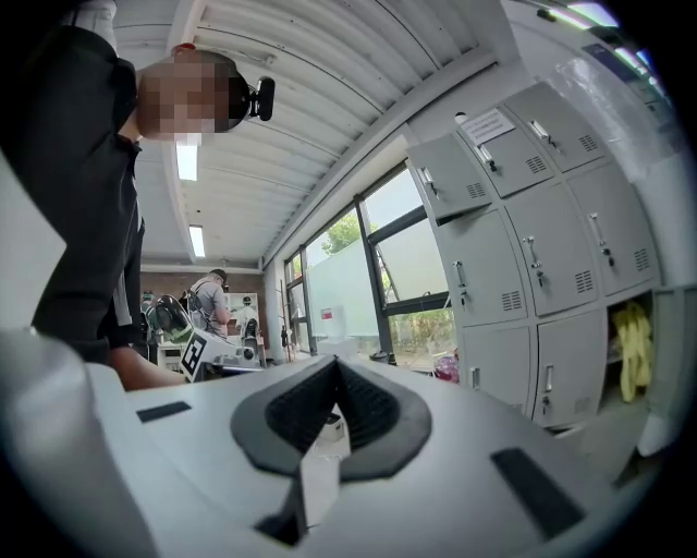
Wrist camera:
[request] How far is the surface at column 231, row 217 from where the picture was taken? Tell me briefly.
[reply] Roughly 2.52 meters.
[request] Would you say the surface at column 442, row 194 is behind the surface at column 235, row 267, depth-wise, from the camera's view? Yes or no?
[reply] No
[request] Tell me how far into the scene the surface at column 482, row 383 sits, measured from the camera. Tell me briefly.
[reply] Roughly 0.50 meters from the viewpoint.
